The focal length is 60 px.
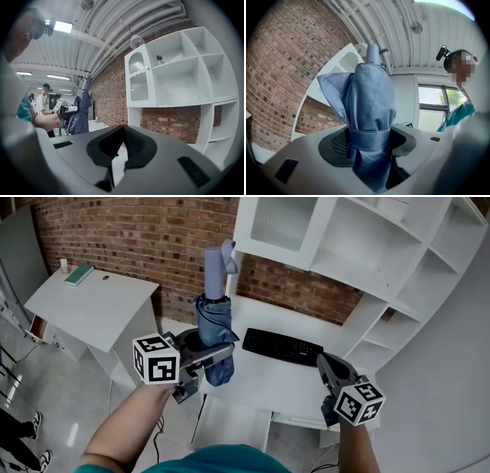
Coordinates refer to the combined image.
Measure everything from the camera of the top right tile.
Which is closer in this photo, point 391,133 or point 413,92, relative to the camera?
point 391,133

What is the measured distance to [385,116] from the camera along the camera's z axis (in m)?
0.06

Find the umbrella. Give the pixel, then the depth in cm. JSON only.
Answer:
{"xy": [369, 102], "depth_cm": 6.3}

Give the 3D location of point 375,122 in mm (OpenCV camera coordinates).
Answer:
(9, 28, 61)

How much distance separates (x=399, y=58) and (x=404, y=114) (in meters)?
1.45

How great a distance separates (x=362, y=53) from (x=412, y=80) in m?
1.40

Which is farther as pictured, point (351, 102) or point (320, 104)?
point (320, 104)

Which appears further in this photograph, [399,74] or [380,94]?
[399,74]

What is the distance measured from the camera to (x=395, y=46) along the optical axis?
3.397ft

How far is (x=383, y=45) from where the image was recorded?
0.85m

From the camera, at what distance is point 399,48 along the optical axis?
1054mm

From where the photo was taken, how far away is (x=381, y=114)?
63 mm

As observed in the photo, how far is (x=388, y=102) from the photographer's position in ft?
0.22

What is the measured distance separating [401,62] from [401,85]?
2.251 ft

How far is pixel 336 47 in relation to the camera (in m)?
0.63

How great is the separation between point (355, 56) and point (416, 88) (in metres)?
1.45

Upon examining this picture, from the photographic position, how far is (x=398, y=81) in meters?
1.45

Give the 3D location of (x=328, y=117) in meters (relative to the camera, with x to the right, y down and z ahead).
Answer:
(-0.522, 0.262, 0.671)
